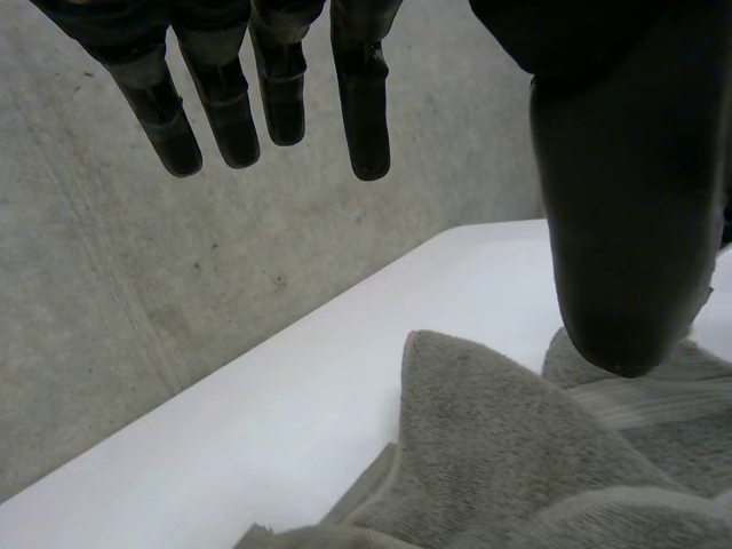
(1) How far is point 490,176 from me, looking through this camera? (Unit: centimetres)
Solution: 111.3 cm, roughly.
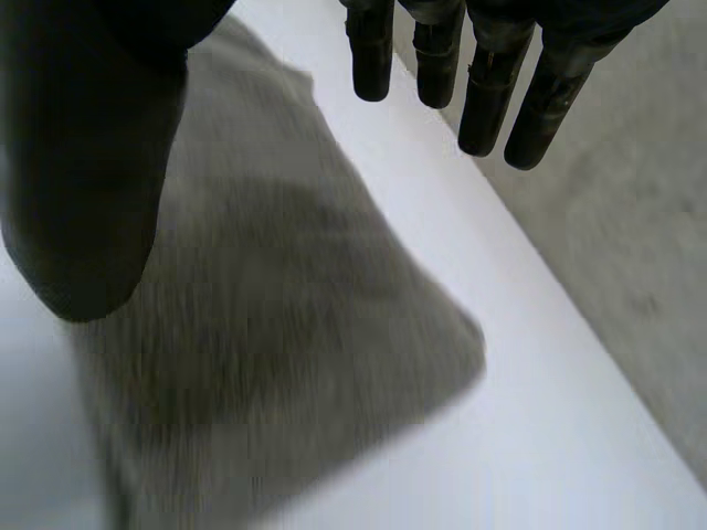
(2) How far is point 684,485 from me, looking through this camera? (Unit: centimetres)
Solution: 47.7 cm, roughly.
